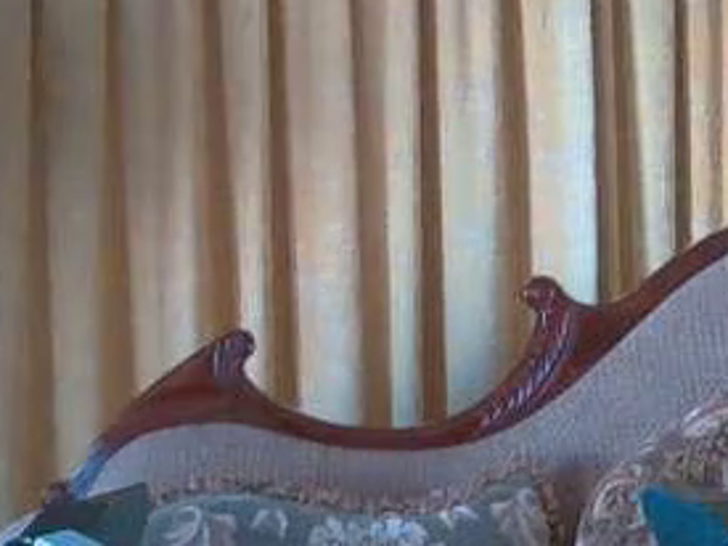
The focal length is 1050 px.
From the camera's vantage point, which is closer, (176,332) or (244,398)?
(244,398)

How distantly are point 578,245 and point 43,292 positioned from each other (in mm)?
1222

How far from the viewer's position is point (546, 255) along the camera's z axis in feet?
7.885

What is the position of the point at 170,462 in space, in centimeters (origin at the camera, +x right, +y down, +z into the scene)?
(-32.6, 31.9, 176.2)

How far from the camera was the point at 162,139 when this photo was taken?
2.365 m

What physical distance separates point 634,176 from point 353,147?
26.41 inches

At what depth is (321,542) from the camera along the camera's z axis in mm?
1602

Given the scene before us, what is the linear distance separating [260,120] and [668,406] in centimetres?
111.3

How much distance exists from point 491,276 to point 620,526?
2.976 ft

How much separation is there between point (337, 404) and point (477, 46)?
0.884 meters

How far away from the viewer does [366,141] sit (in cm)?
239.9

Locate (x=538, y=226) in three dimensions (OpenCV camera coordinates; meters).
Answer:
(0.405, -0.108, 2.424)

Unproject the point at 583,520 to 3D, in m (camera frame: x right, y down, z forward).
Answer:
(0.349, 0.393, 1.666)

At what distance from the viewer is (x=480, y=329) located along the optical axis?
242.7 cm

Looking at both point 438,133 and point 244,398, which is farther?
point 438,133

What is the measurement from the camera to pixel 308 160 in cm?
239.1

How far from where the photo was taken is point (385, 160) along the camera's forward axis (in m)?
2.403

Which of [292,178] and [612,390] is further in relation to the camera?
[292,178]

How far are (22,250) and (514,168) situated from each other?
3.749 ft

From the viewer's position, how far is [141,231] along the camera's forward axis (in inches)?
93.35

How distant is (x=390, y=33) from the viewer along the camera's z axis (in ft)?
7.859
